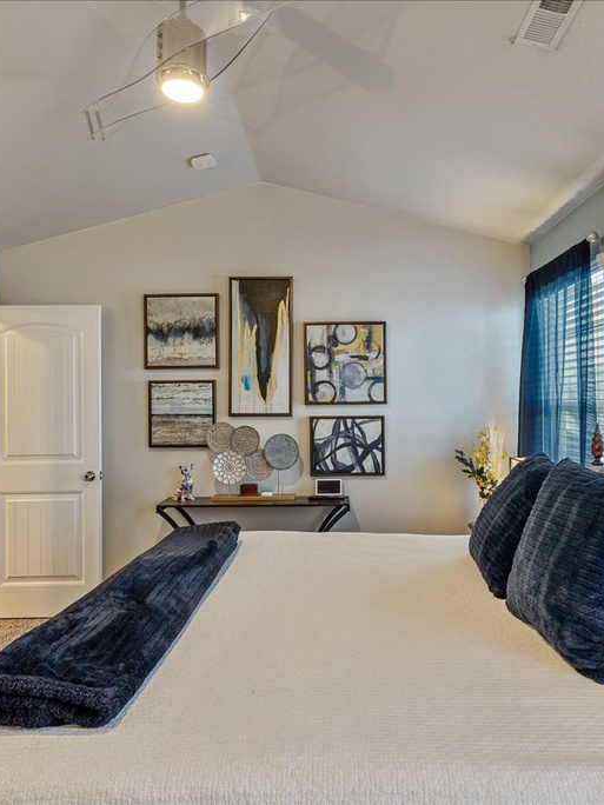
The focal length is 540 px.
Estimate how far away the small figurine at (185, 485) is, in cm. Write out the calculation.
Edge pixels: (184, 464), (184, 503)
Actual span ~ 24.6 cm
Span in the image = 503 - 464 = 39 px
Distance = focal length * actual span / span in the image = 540 * 24.6 / 39 = 340.6 cm
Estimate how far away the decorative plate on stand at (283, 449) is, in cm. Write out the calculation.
Edge pixels: (261, 451), (299, 451)
Actual span ~ 25.2 cm
Span in the image = 299 - 261 = 38 px
Distance = focal length * actual span / span in the image = 540 * 25.2 / 38 = 358.1 cm
